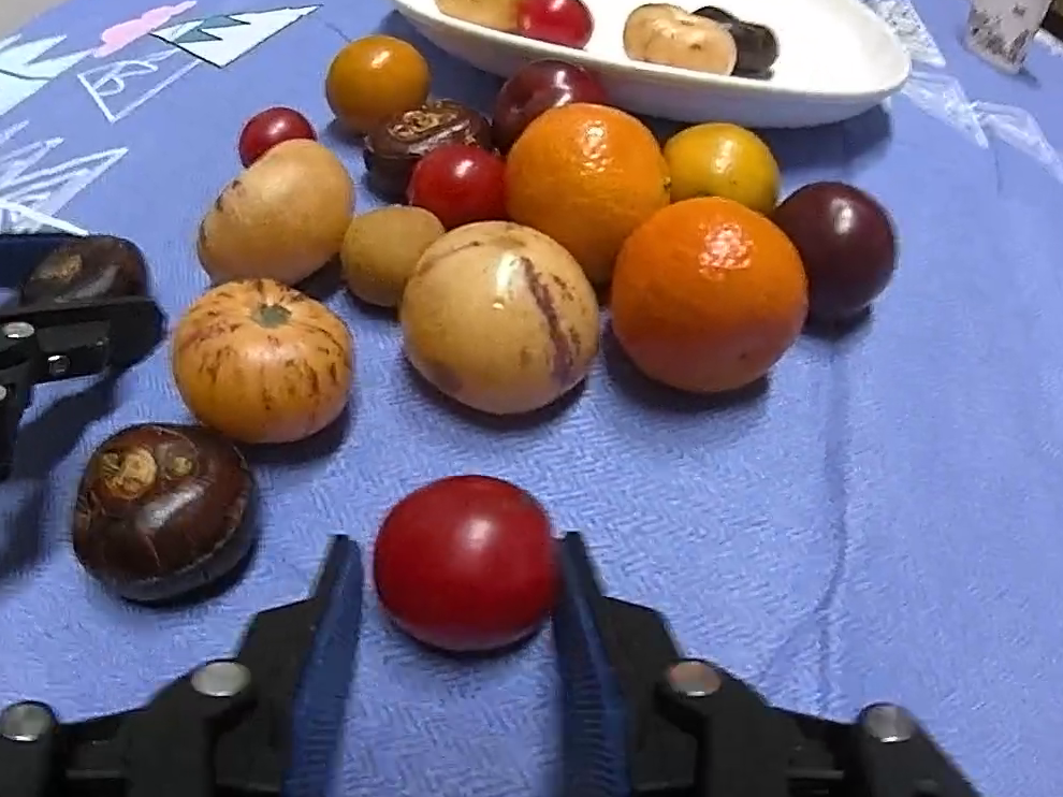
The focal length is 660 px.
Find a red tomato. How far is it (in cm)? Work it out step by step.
Location: (465, 562)
Edges: (373, 564), (558, 564)
Apparent span = 558 - 373 = 185 px
Actual span ≈ 3.1 cm
Depth = focal length * actual span / apparent span = 660 * 3.1 / 185 = 11.1 cm
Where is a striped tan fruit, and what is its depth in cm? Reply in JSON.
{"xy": [263, 360], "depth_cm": 12.8}
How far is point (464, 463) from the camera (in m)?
0.145
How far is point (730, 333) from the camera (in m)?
0.129
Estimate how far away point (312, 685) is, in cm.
8.0
